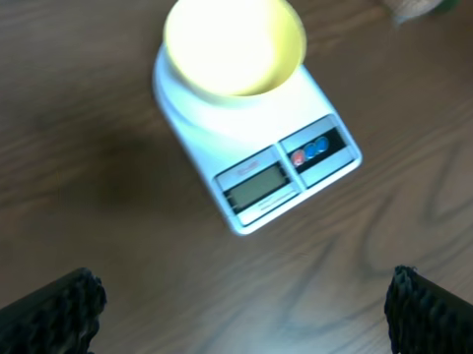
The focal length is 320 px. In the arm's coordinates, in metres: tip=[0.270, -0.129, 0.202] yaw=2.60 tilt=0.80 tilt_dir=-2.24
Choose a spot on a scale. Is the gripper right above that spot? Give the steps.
Scale: at (270, 182)
Spot straight below the gripper: (216, 289)
Error right in the image ≈ 0.047 m
Error up in the image ≈ 0.097 m
Image right, in the arm's axes = (cos(yaw), sin(yaw)) = (cos(2.60), sin(2.60)) = (-0.857, 0.516)
Image up, in the arm's axes = (-sin(yaw), cos(yaw)) = (-0.516, -0.857)
Move = error right * image right + error up * image up = 0.047 * (-0.857, 0.516) + 0.097 * (-0.516, -0.857) = (-0.090, -0.059) m
Goal = tip + move = (0.270, -0.129) + (-0.090, -0.059) = (0.180, -0.188) m
Length of the move = sqrt((-0.090)^2 + (-0.059)^2) = 0.108 m
Lined up (within 0.02 m)? 0.108 >= 0.02, so no
